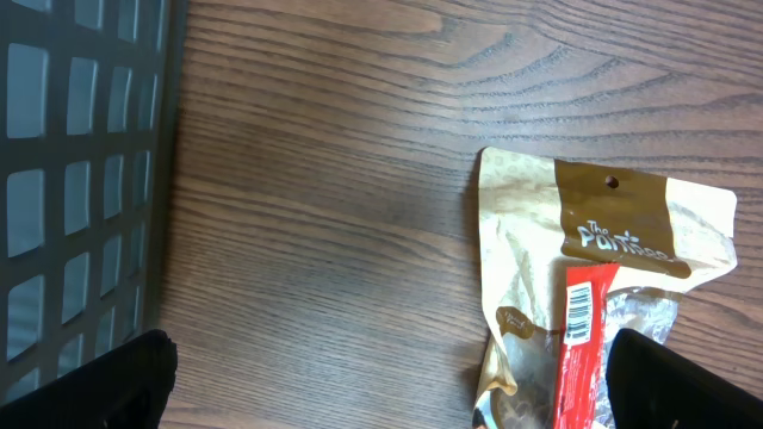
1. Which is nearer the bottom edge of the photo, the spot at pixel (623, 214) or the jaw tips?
The jaw tips
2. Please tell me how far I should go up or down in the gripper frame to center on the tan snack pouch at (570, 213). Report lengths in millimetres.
Down by 21 millimetres
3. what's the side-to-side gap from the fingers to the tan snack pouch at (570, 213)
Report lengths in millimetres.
Right by 105 millimetres
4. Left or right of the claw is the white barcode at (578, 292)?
Right
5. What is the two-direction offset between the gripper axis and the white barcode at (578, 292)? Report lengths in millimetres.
Right by 102 millimetres, then down by 51 millimetres
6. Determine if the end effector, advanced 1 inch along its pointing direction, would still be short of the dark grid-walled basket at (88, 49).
Yes
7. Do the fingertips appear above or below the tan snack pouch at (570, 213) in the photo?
Below
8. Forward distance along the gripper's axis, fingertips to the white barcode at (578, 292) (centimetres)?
9.2 centimetres
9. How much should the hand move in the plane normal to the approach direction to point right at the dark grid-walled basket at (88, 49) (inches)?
Left by 4.1 inches, then up by 2.6 inches
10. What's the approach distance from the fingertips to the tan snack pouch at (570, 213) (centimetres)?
12.2 centimetres
